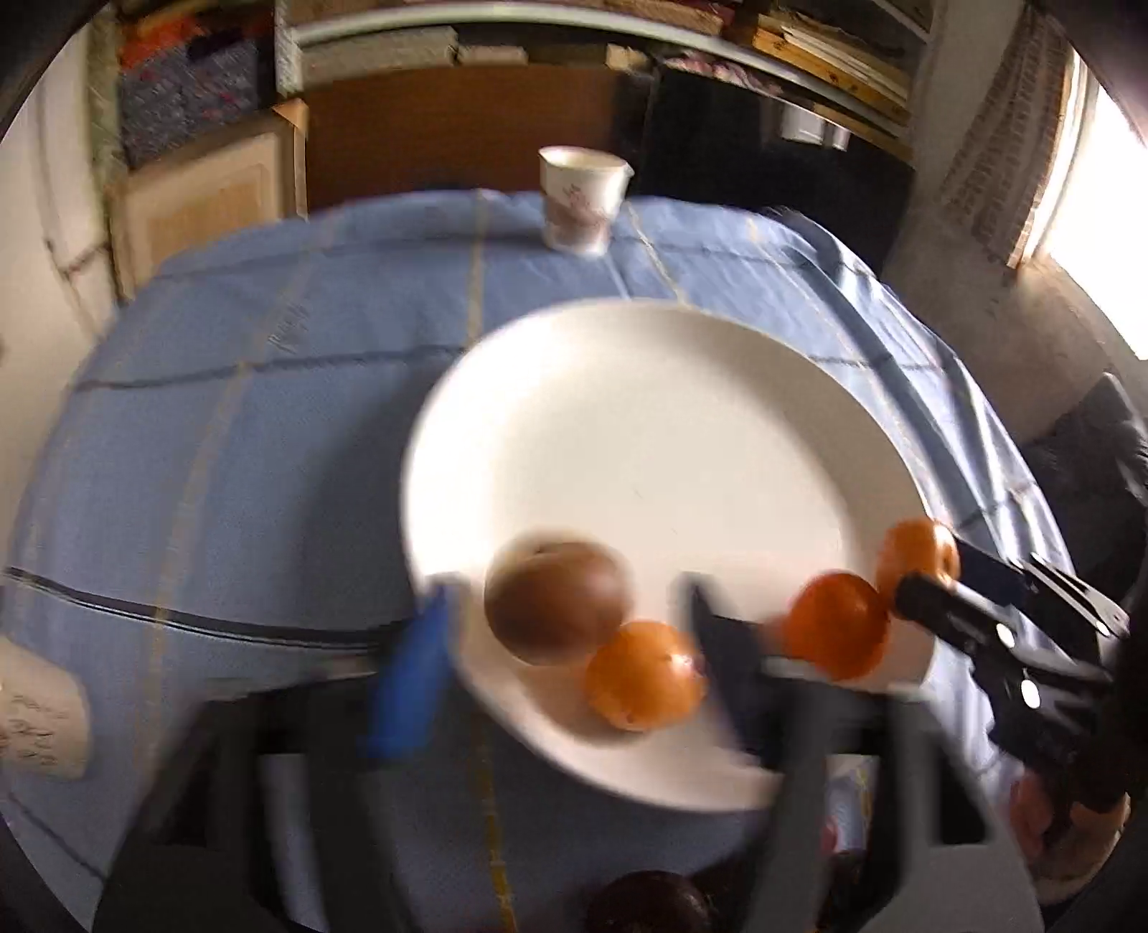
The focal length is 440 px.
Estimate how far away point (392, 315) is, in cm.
27.0
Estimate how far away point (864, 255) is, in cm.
111.7
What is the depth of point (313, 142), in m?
0.721
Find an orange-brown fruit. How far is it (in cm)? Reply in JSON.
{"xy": [643, 678], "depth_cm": 12.2}
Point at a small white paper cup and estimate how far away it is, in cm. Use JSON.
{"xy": [583, 183], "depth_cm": 28.7}
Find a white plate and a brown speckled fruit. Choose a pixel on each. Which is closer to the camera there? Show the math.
White plate: at (664, 432), depth ≈ 22.6 cm
Brown speckled fruit: at (556, 601), depth ≈ 11.0 cm
Depths: 11.0 < 22.6
Answer: brown speckled fruit
